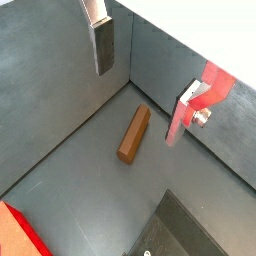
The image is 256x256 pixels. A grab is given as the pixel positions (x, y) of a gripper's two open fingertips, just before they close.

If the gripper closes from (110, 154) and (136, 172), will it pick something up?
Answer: No

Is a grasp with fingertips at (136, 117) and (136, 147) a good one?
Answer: No

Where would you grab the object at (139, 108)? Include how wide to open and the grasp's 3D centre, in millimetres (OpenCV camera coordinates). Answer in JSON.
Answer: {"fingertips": [[123, 129], [146, 142]], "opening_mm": 53, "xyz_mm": [21, 11, 333]}

